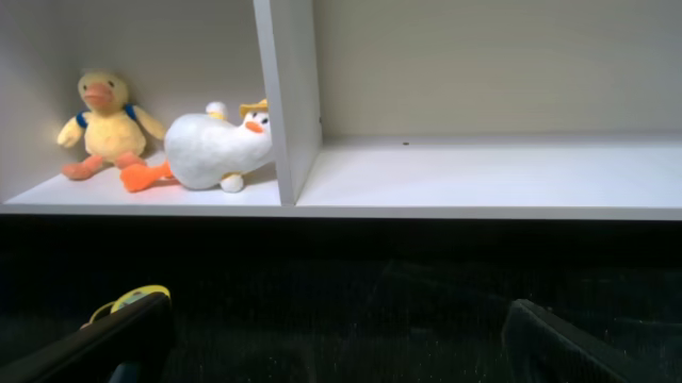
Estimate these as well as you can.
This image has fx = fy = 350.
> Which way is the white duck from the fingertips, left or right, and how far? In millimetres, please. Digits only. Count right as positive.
-124
